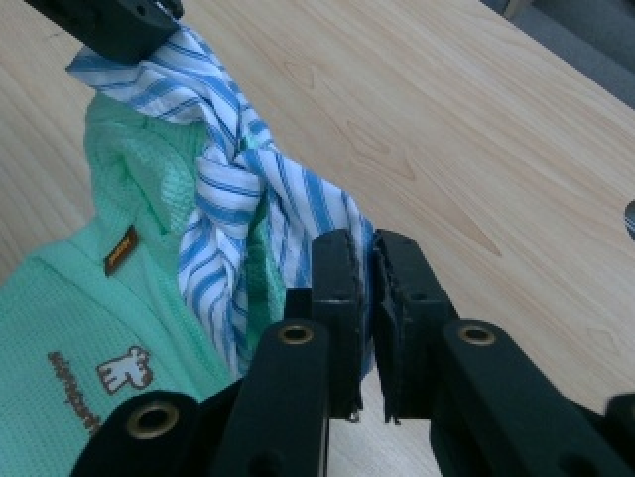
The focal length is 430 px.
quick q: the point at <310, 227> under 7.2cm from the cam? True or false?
False.
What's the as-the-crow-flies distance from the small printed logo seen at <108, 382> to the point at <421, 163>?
22.0cm.
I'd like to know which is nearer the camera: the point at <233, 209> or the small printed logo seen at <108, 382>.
The point at <233, 209>.
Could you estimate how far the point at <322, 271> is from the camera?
8.1cm.
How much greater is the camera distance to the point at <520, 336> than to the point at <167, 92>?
13.0cm.
